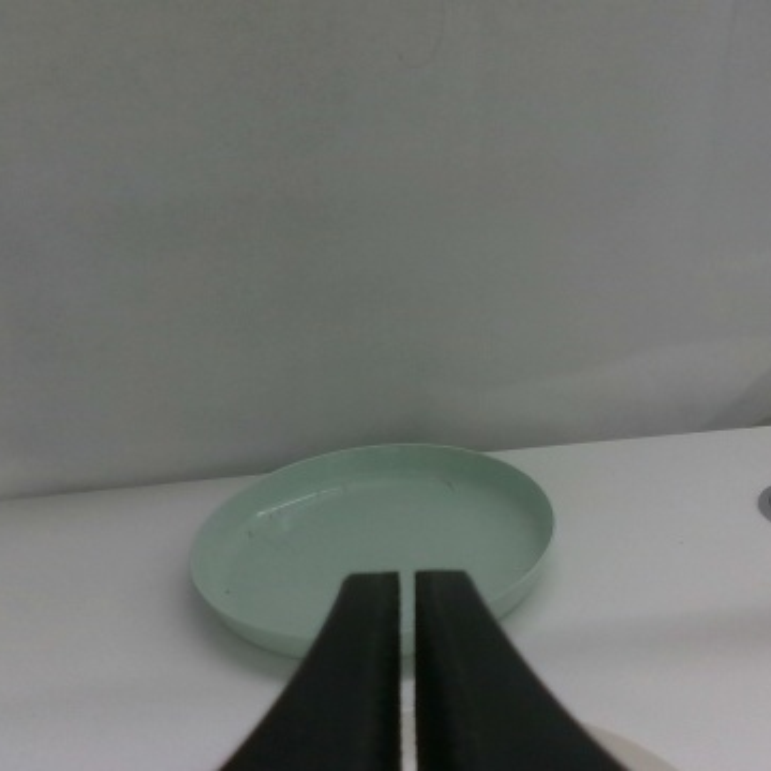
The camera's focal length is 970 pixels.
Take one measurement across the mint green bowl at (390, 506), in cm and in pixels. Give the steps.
Actual span ≈ 18.0 cm
Opposite edges: (191, 553), (546, 546)
Span in the image = √((546 − 191)² + (553 − 546)²) = 355 px
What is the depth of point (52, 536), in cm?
56.6
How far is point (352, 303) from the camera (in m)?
0.585
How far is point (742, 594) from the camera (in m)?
0.441
